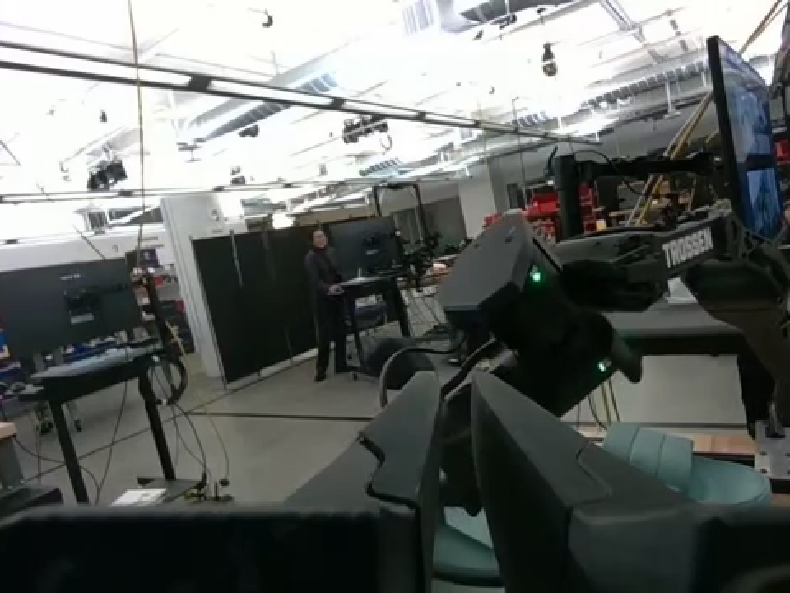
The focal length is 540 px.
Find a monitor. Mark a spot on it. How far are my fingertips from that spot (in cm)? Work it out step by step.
Where the fingertips would meet: pixel (455, 395), depth ≈ 11.0 cm
Monitor: pixel (66, 303), depth ≈ 276.7 cm
Ahead = object depth − fingertip depth = 276.7 − 11.0 = 265.7 cm
Right of the fingertips ≈ -178.6 cm
Down from the fingertips ≈ -0.9 cm
Distance = √(ahead² + right² + down²) = √(265.7² + (-178.6)² + (-0.9)²) = 320.1 cm
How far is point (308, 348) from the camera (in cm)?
579.9
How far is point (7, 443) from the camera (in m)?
2.465
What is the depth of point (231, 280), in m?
5.439
